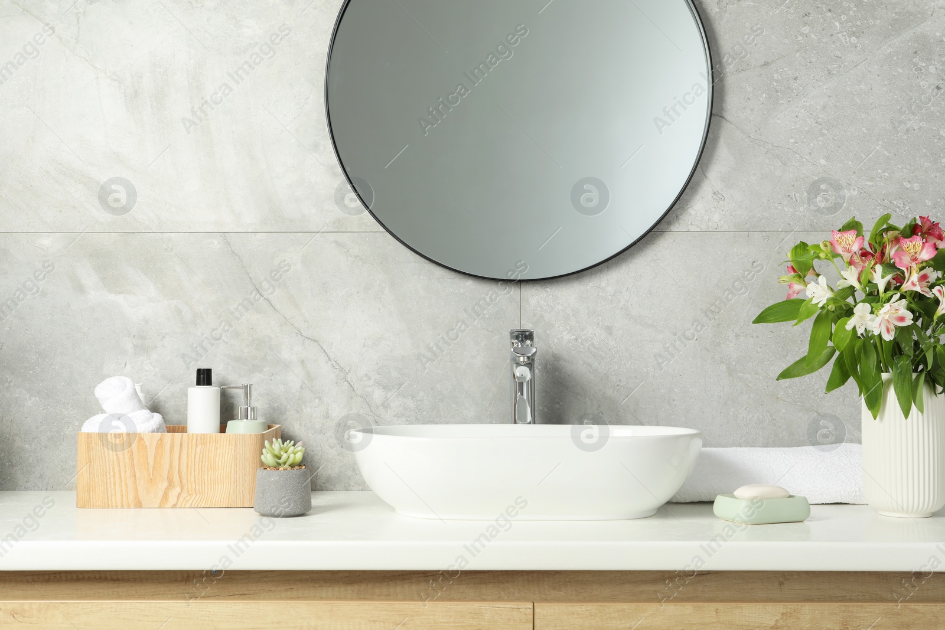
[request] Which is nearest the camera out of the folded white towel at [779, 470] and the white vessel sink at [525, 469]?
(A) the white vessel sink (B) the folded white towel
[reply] (A) the white vessel sink
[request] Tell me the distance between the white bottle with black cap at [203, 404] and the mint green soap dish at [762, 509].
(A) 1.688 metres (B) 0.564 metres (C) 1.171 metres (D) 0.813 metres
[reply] (D) 0.813 metres
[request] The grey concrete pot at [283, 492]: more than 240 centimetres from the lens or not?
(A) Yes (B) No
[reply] (B) No
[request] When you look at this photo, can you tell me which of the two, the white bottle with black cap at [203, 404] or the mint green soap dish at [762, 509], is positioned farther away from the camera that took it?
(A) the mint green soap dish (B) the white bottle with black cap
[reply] (B) the white bottle with black cap
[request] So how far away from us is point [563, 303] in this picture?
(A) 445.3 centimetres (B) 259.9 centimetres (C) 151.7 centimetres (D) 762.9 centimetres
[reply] (C) 151.7 centimetres
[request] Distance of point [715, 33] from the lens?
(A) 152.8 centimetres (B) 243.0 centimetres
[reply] (A) 152.8 centimetres
